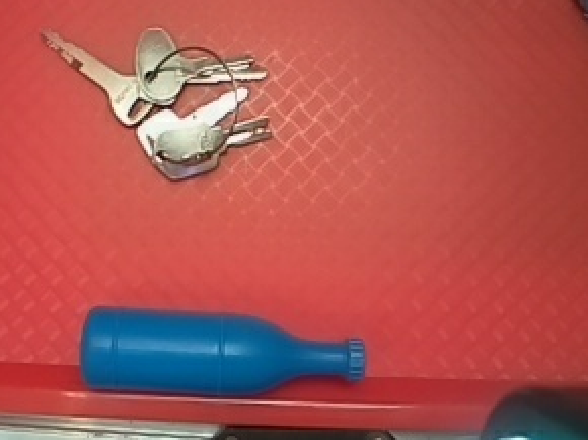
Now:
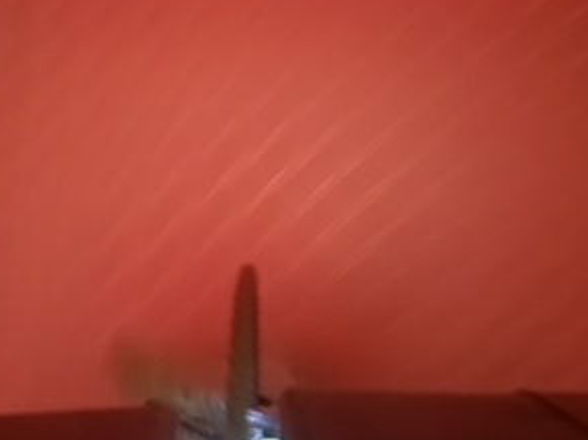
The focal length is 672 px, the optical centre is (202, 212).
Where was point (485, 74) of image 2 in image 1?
out of view
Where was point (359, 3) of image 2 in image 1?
out of view
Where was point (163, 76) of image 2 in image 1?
out of view
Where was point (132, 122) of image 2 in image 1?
out of view
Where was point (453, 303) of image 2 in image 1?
out of view
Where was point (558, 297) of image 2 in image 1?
out of view
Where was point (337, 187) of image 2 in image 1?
out of view
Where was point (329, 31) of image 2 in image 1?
out of view
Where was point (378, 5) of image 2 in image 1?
out of view
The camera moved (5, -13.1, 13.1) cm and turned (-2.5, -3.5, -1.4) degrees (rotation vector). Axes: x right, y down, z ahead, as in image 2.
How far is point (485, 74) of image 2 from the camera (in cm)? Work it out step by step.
Match in image 1: out of view, so can't triangulate
Depth by eye ≈ 15.8 cm
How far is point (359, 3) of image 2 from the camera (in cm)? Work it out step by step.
Match in image 1: out of view, so can't triangulate
Depth by eye ≈ 16.1 cm
